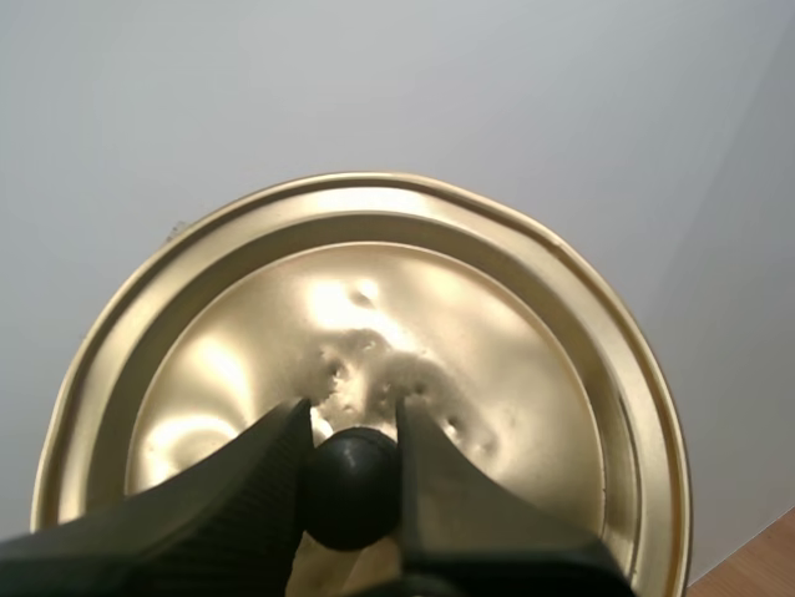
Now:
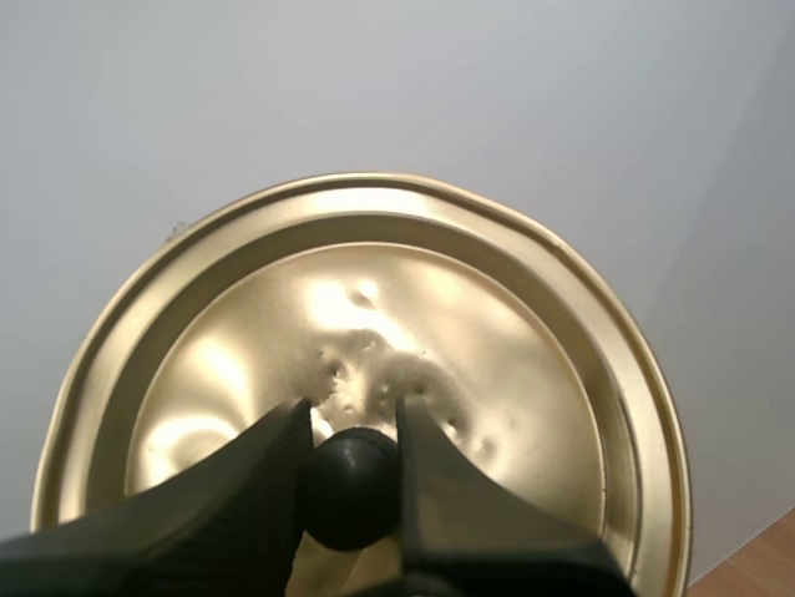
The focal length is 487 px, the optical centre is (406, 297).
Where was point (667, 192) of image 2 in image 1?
[666, 190]
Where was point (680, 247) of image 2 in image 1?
[680, 245]
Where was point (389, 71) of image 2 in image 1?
[387, 69]
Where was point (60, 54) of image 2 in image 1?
[58, 52]
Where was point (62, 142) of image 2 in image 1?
[60, 140]
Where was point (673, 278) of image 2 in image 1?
[672, 276]
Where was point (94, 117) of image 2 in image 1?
[92, 115]
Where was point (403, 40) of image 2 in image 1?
[401, 38]
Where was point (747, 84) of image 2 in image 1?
[746, 81]
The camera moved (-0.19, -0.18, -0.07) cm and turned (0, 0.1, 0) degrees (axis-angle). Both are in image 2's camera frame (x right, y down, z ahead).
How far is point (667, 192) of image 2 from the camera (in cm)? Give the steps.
Same point in image 1: (666, 190)
Lens distortion: small
Without the rotation = (666, 190) rotated by (0, -0.1, 0) degrees = (665, 190)
Disparity in x = 665 - 667 = -2 px, too small to triangulate
Estimated depth ≈ 44.2 cm
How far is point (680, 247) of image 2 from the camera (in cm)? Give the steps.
Same point in image 1: (680, 245)
Lens distortion: small
Without the rotation = (680, 245) rotated by (0, -0.1, 0) degrees = (679, 245)
Disparity in y = 245 - 247 = -2 px, too small to triangulate
Estimated depth ≈ 45.6 cm
